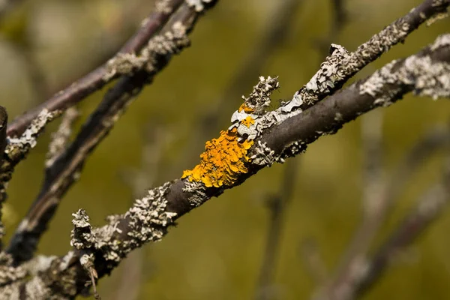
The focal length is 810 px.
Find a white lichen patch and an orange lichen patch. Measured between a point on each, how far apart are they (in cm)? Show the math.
White lichen patch: pixel (131, 222), depth ≈ 37.1 cm
Orange lichen patch: pixel (221, 160), depth ≈ 34.0 cm
Offset in the image plane ≈ 5.1 cm
Depth offset = 37.1 − 34.0 = 3.1 cm
Distance = √(offset in the image plane² + depth offset²) = √(5.1² + 3.1²) = 6.0 cm
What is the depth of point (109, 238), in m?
0.371
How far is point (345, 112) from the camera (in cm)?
31.6
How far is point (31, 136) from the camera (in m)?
0.396
